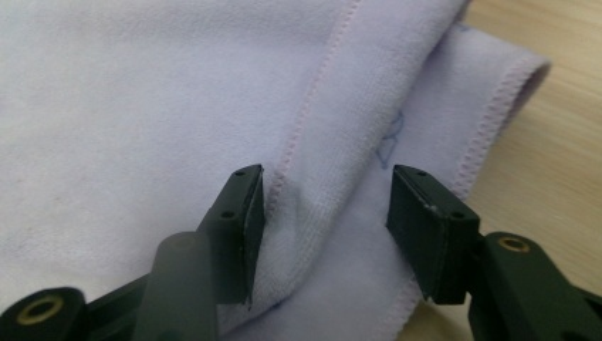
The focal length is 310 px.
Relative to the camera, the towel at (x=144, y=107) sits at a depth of 6 in.
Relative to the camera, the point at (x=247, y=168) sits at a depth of 4 in.
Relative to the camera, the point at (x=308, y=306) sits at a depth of 4 in.
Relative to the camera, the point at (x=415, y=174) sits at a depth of 4 in.
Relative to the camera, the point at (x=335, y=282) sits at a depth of 4 in.
